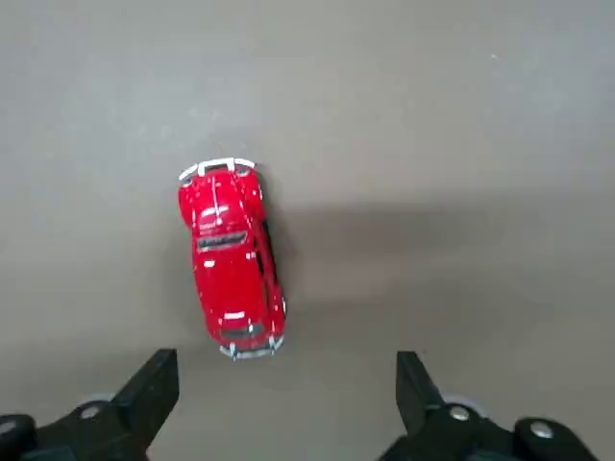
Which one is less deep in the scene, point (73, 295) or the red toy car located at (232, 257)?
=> red toy car located at (232, 257)
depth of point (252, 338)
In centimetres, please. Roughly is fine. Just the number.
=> 21
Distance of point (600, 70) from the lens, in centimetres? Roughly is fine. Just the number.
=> 21
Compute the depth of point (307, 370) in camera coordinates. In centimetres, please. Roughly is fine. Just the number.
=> 24
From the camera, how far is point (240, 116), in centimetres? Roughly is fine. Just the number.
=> 21
